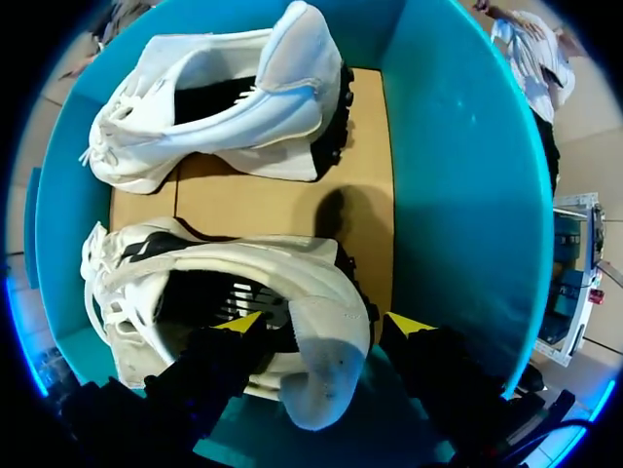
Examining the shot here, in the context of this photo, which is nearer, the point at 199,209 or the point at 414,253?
the point at 414,253

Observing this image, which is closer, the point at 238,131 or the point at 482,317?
the point at 482,317

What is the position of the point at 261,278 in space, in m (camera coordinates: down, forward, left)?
(0.015, 0.077, 0.025)

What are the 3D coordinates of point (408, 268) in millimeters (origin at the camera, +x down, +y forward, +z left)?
(21, 142, -61)

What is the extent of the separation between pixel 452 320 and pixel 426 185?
79mm

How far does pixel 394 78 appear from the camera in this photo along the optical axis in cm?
13.0

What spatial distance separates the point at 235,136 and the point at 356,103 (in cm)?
13.2

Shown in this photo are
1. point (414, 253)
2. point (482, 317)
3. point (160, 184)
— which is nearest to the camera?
point (482, 317)

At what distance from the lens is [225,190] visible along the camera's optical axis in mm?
164

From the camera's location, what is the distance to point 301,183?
165 millimetres

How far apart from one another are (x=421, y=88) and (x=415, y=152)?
4.7 centimetres

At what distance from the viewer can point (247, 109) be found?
0.073 m

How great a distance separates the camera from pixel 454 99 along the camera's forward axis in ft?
0.224

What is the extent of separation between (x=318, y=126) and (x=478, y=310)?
123 millimetres

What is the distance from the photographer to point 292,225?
0.166 m

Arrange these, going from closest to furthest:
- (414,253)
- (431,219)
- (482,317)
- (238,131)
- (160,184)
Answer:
(482,317)
(238,131)
(431,219)
(414,253)
(160,184)

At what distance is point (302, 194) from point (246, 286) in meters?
0.085

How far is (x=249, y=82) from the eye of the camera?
0.378 feet

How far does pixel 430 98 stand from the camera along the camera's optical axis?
0.088 m

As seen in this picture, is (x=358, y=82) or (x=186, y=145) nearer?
(x=186, y=145)

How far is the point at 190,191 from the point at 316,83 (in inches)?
6.21

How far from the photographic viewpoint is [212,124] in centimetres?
7.6

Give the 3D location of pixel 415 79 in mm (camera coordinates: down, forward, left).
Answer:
(-110, 99, -62)
